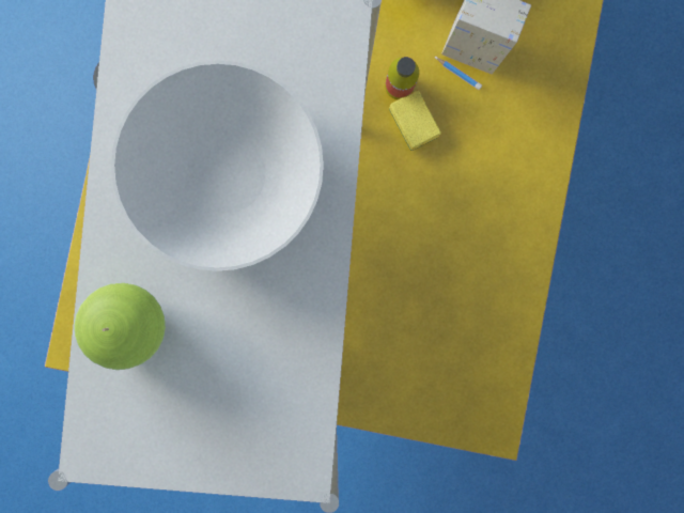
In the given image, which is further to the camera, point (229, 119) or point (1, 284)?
point (1, 284)

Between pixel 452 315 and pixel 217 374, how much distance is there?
637mm

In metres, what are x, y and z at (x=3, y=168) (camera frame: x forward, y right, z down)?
(1.989, -0.991, -0.258)

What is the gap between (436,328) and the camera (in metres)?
1.20

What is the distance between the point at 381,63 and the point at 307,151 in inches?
25.47

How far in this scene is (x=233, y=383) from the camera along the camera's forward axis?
2.114 feet

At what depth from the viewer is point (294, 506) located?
1968 mm

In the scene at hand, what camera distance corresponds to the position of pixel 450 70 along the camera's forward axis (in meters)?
1.21

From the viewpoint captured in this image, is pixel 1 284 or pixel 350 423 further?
pixel 1 284

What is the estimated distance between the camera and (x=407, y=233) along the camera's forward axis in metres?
1.20

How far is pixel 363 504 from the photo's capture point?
1.97 metres

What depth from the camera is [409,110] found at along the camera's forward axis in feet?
3.87

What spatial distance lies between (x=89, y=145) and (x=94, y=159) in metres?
1.46

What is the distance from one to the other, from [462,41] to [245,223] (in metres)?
0.65

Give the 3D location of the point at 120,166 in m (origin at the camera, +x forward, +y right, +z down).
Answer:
(0.606, -0.198, -0.081)

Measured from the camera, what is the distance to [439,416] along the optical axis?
3.913 ft

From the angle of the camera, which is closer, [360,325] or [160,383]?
[160,383]
